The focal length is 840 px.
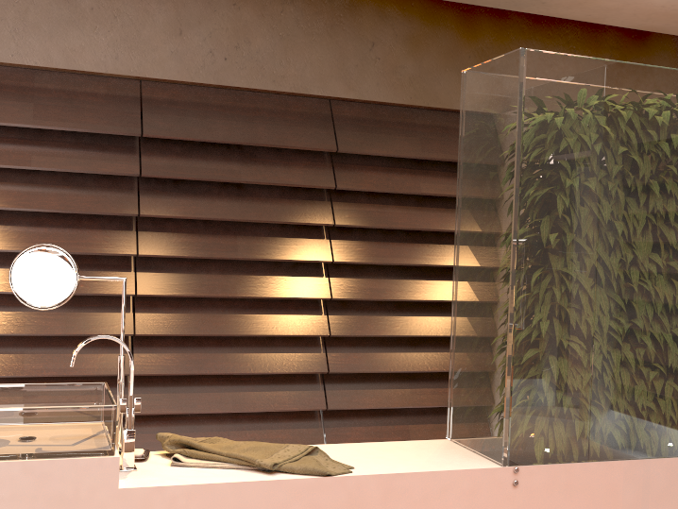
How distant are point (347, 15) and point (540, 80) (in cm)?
216

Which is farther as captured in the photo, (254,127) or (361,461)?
(254,127)

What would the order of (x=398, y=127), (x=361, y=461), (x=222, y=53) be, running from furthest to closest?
(x=398, y=127) → (x=222, y=53) → (x=361, y=461)

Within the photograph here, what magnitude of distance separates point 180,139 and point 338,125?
2.76ft

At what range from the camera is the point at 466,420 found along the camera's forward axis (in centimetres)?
261

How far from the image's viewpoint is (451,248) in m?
4.57

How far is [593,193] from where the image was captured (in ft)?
8.15

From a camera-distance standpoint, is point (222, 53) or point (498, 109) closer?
point (498, 109)

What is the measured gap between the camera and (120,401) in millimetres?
2207

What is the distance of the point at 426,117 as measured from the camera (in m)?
4.59

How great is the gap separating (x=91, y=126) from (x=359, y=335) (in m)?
1.68

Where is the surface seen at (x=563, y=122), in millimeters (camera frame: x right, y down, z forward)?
(653, -385, 2444)

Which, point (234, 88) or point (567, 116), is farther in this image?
point (234, 88)

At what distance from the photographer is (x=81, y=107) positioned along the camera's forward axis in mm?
3917

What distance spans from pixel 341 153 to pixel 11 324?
183cm

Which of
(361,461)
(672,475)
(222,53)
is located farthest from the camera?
(222,53)

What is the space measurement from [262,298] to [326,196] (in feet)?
2.05

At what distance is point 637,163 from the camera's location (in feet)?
8.32

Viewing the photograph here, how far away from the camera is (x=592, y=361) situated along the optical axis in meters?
2.50

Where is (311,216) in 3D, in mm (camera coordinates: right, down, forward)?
(-142, -192, 4259)

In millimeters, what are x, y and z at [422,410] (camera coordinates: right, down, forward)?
(456, 850, 4571)

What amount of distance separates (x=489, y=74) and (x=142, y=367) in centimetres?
228

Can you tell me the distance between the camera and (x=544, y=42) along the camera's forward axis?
4.77 m
